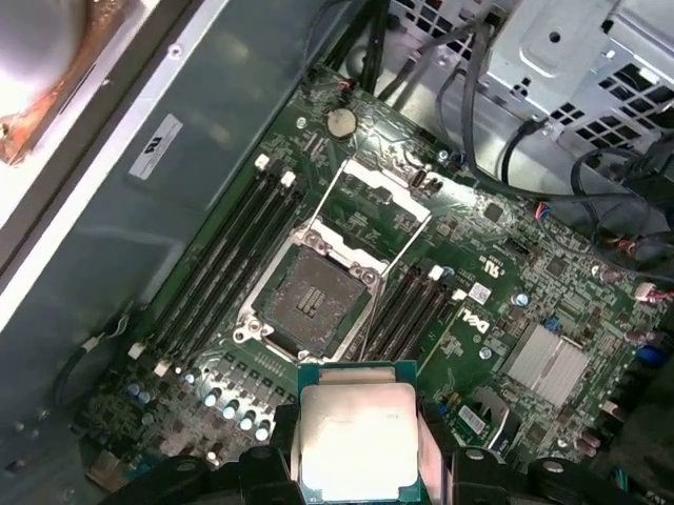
How far does the camera sit from the cpu at (352, 436)? Tell me briefly. Along the camera's viewing axis, the cpu at (352, 436) is 15.1 centimetres out.
How far does the camera sit from the surface at (255, 73)? Tell me briefly. Along the camera's viewing axis, the surface at (255, 73) is 21.7 centimetres out.
How far does the camera sit from the open motherboard socket at (313, 299)? Tell me briefly. Along the camera's viewing axis, the open motherboard socket at (313, 299) is 28.6 centimetres out.
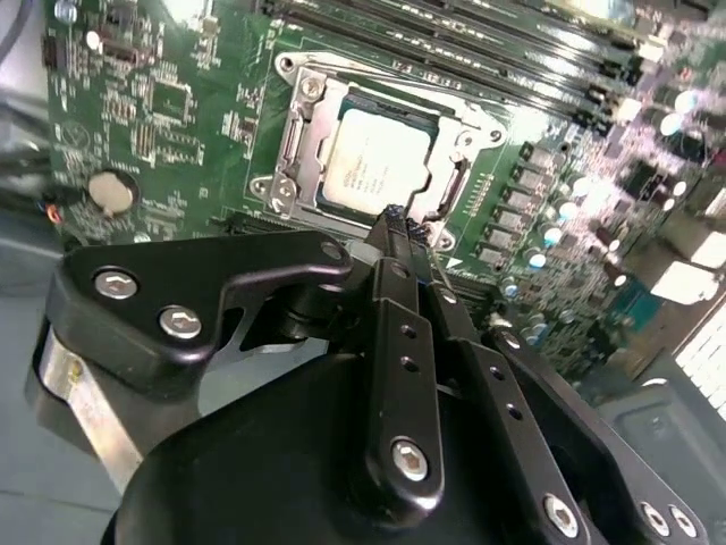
How far does the camera sit from the surface at (630, 209)? Tell me briefly. Along the camera's viewing axis, the surface at (630, 209) is 21.4 centimetres out.
How far does the camera sit from the cpu at (373, 159)? Tell me briefly. Along the camera's viewing axis, the cpu at (373, 159) is 19.6 centimetres out.
How far does the camera sit from the surface at (58, 286)? Tell me briefly. Along the camera's viewing axis, the surface at (58, 286) is 6.7 centimetres out.
